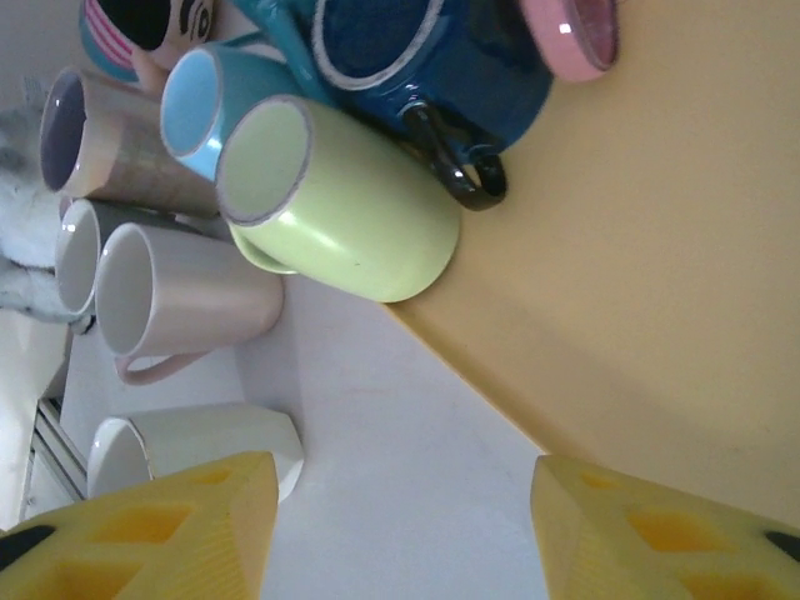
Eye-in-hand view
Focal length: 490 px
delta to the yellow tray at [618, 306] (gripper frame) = 9 cm right / 3 cm down / 12 cm forward
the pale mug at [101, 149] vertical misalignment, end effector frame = 2 cm up
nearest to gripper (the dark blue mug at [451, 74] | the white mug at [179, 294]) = the dark blue mug
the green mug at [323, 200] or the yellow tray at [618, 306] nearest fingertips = the green mug
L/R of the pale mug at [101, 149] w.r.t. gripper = left
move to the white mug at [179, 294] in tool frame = 13 cm left / 5 cm down / 18 cm forward
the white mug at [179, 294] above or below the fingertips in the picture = above
